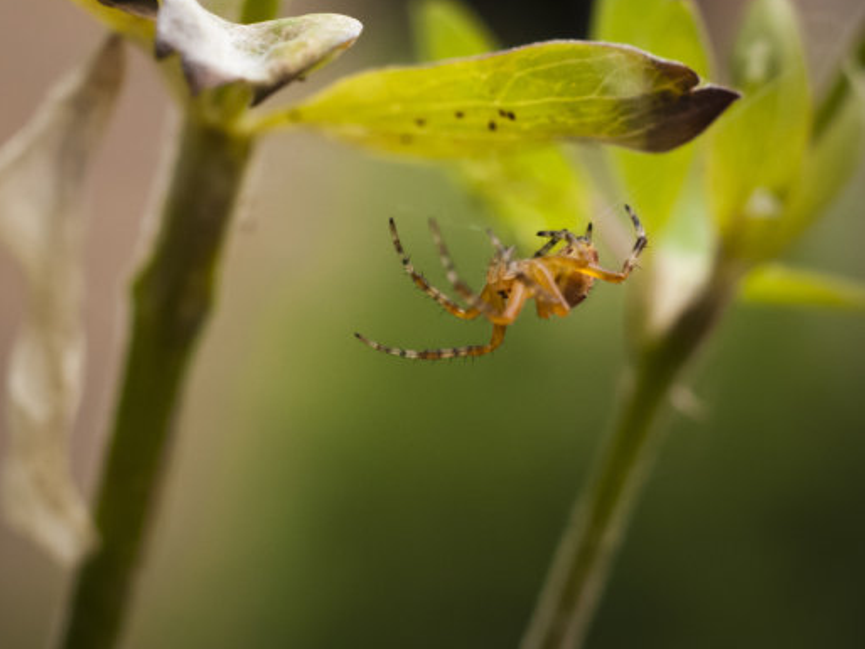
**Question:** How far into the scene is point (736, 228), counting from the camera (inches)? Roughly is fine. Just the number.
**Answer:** 5

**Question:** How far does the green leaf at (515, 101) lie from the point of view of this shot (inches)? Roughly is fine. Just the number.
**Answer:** 4

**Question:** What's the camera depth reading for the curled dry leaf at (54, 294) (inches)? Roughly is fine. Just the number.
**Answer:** 5

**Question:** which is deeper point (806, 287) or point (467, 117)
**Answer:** point (806, 287)

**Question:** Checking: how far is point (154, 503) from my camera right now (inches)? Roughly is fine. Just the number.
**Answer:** 5

